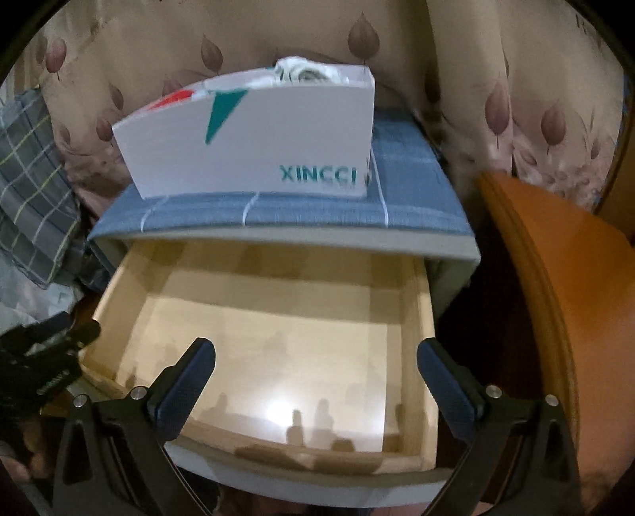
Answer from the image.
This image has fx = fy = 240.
Find the depth of the spot at [155, 333]. (in centimeters) Return JSON.
=> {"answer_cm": 29.3}
Find the depth of the spot at [379, 260]. (in centimeters) Return JSON.
=> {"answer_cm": 35.8}
Find the depth of the spot at [158, 336]. (in centimeters) Return JSON.
=> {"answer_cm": 29.0}
Find the depth of the spot at [269, 96]. (in centimeters) Return JSON.
=> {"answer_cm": 15.8}
Find the depth of the spot at [483, 168]. (in centimeters) Return JSON.
=> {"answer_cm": 30.8}
Find the depth of the spot at [271, 123]. (in centimeters) Return JSON.
=> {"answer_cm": 17.9}
How far does the camera sit from the spot at [356, 204] (centimeters)? Return JSON.
=> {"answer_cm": 22.1}
Measure the straight-line distance from the spot at [483, 168] to the spot at [379, 260]. (in centimeters) Return JSON.
=> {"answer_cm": 24.1}
